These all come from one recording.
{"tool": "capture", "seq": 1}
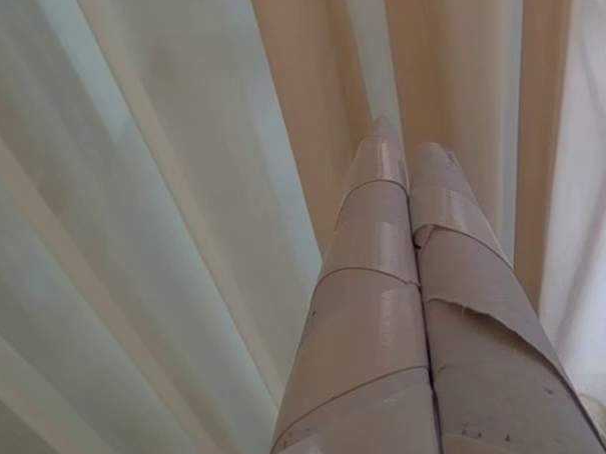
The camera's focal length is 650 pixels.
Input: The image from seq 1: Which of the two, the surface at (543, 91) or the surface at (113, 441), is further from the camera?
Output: The surface at (113, 441).
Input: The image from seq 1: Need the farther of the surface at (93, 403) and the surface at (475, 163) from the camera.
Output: The surface at (93, 403).
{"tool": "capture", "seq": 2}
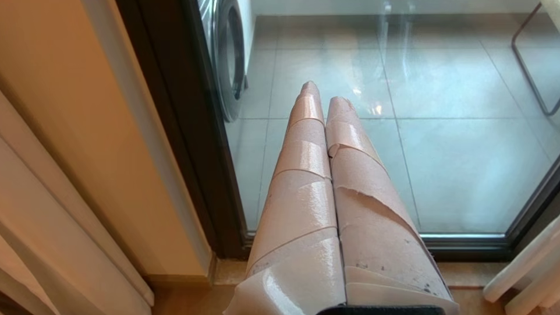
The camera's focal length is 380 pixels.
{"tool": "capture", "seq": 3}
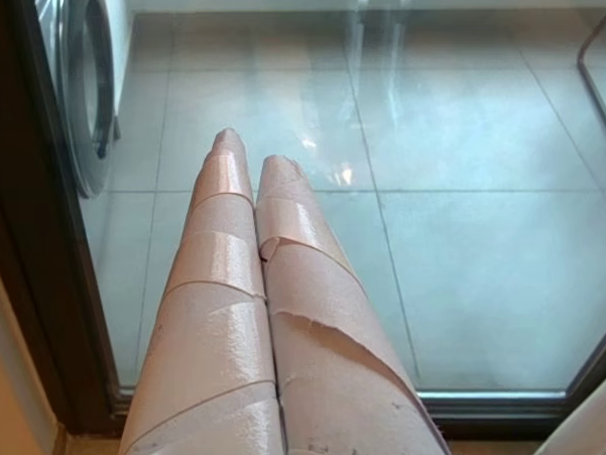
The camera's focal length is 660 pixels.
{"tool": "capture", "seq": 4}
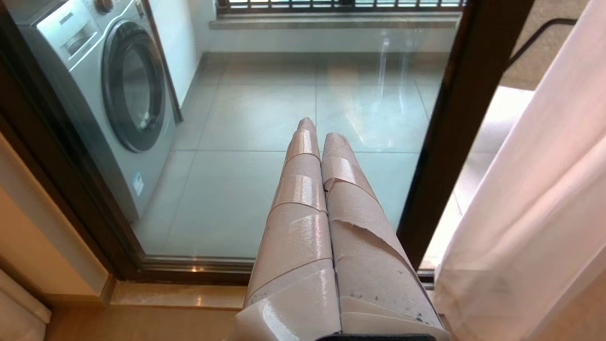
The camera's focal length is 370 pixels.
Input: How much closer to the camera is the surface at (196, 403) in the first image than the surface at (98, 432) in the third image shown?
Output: 16.7 centimeters.
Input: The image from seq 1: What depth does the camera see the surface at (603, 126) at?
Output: Around 65.4 centimeters.
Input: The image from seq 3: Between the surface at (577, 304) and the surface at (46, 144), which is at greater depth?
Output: The surface at (577, 304).
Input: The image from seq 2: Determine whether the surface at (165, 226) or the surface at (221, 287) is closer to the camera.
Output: The surface at (165, 226).
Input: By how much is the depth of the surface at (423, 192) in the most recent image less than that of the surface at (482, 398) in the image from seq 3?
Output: 41.3 centimeters.
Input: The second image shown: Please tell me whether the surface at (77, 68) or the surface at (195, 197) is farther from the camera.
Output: The surface at (195, 197).
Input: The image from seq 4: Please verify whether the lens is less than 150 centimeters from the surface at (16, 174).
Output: Yes.
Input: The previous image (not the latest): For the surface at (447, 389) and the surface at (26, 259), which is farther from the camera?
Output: The surface at (447, 389).
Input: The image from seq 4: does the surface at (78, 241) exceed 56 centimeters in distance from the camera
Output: Yes.
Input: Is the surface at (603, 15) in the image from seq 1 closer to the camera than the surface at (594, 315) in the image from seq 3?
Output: Yes.
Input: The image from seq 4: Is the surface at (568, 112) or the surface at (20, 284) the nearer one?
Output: The surface at (568, 112).
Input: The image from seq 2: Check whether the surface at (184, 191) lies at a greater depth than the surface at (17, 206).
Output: Yes.
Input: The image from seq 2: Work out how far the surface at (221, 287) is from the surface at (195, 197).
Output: Around 36.5 centimeters.
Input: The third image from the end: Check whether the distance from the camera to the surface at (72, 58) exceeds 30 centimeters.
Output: Yes.
